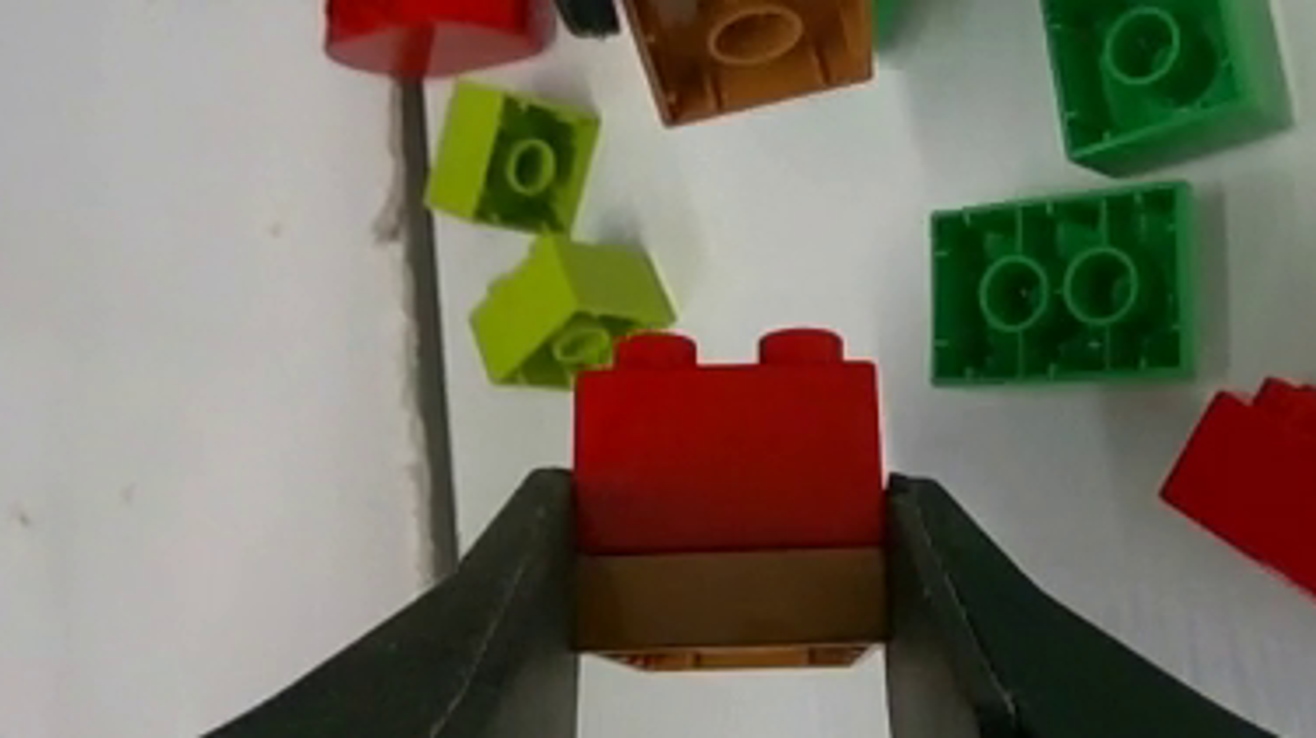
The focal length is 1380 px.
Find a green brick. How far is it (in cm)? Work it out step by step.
Location: (1163, 33)
Endpoints: (1054, 81), (1270, 22)
Size in the image = sqrt((1270 - 1054)**2 + (81 - 22)**2) = 224 px
Physical size ~ 3.6 cm
Distance from the camera = focal length * physical size / size in the image = 1380 * 3.6 / 224 = 22.2 cm
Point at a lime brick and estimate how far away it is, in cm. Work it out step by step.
Location: (509, 152)
Endpoints: (438, 143), (584, 179)
Size in the image = sqrt((584 - 438)**2 + (179 - 143)**2) = 150 px
Physical size ~ 3.6 cm
Distance from the camera = focal length * physical size / size in the image = 1380 * 3.6 / 150 = 33.1 cm
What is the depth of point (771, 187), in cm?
30.0
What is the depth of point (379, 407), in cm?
37.1
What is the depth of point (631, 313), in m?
0.304
